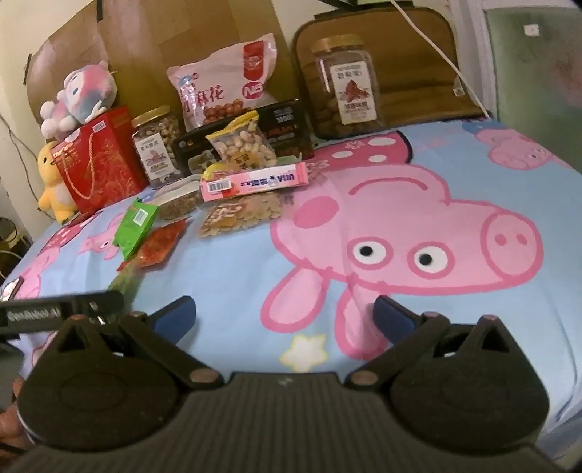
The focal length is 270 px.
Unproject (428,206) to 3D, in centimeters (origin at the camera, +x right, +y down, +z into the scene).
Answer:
(11.8, -2.3, 20.0)

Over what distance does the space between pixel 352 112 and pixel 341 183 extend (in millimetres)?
178

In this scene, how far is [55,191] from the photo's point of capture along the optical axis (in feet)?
1.62

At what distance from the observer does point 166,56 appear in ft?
1.49

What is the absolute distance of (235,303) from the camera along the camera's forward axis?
178mm

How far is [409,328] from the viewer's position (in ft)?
0.29

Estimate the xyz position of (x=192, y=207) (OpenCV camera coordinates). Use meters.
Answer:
(-0.113, -0.033, 0.319)

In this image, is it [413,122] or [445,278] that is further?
[413,122]

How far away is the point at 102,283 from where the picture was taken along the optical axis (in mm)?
238

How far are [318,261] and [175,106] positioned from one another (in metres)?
0.52

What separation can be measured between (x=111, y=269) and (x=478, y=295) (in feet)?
1.09

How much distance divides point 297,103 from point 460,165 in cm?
21.6

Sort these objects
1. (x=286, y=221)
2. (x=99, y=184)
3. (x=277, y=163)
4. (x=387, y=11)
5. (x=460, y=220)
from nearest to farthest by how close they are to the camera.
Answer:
1. (x=460, y=220)
2. (x=286, y=221)
3. (x=277, y=163)
4. (x=387, y=11)
5. (x=99, y=184)

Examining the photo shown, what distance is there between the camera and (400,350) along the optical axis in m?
0.07

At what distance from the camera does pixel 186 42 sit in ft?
1.44

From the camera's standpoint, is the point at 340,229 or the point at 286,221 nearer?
the point at 340,229

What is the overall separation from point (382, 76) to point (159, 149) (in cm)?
46.5

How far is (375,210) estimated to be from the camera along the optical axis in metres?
0.21

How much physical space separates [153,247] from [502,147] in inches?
16.76

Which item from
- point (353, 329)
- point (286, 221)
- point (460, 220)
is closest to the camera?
point (353, 329)

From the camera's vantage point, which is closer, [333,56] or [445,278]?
[445,278]

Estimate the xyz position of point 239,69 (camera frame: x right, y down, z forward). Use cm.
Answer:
(-8.8, -31.6, 44.7)

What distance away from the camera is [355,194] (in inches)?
9.58
